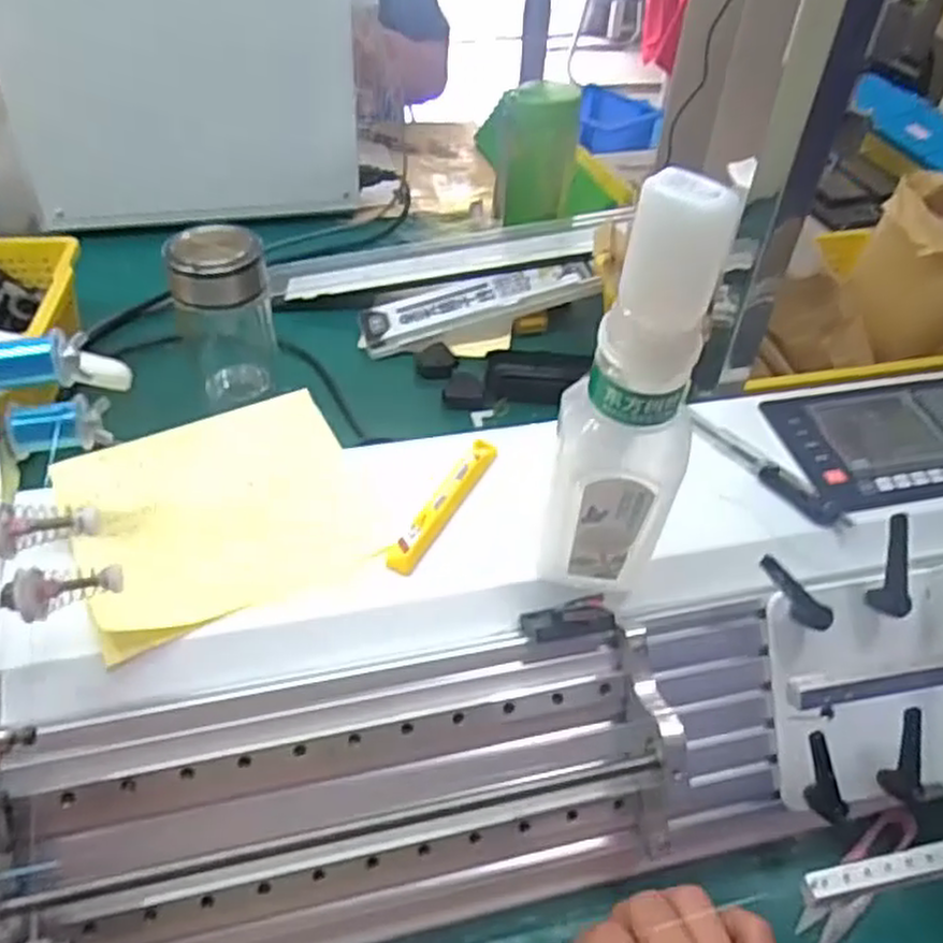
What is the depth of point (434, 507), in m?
0.44
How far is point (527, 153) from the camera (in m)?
0.80
